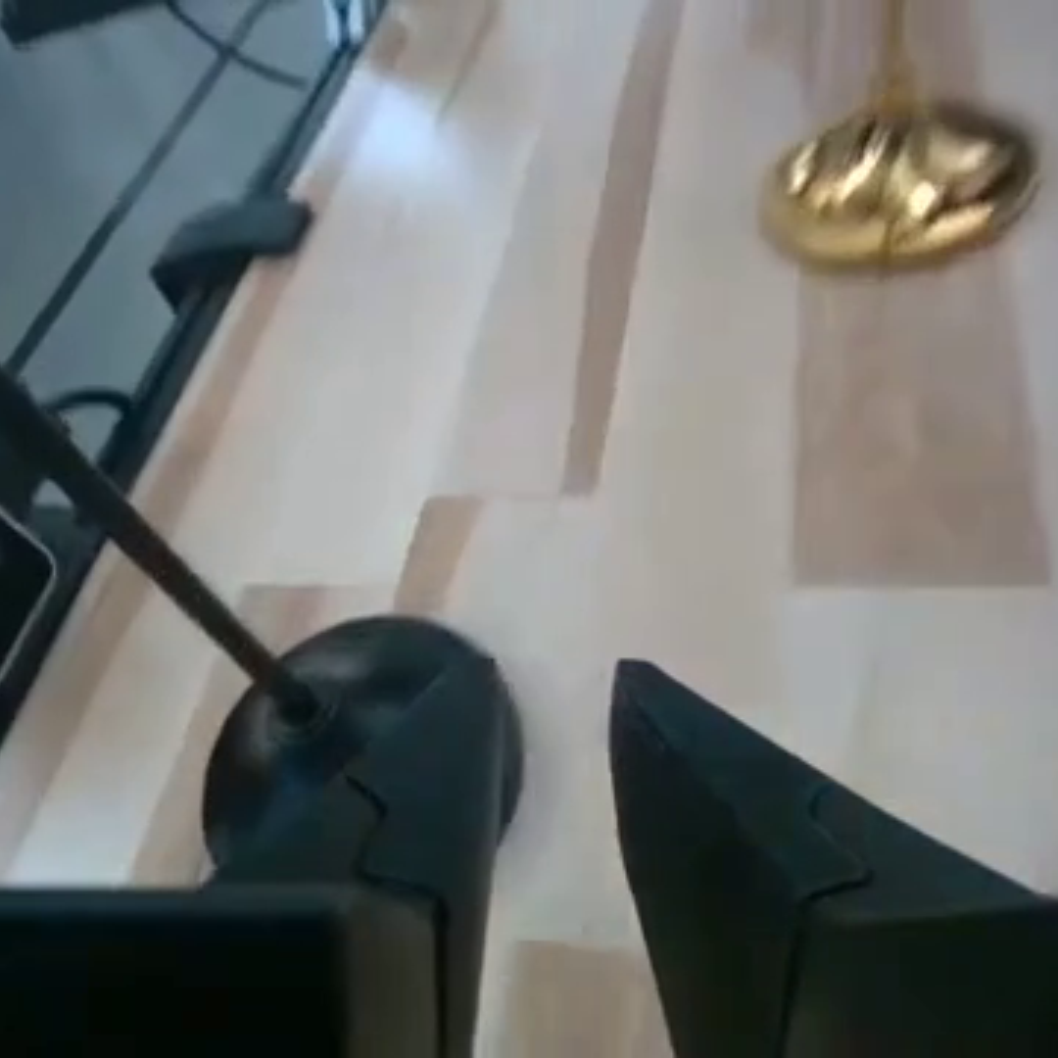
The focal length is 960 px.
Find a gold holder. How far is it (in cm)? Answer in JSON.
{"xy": [906, 186], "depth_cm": 23.1}
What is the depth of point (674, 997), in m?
0.08
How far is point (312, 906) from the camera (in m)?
0.04
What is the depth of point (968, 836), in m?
0.15
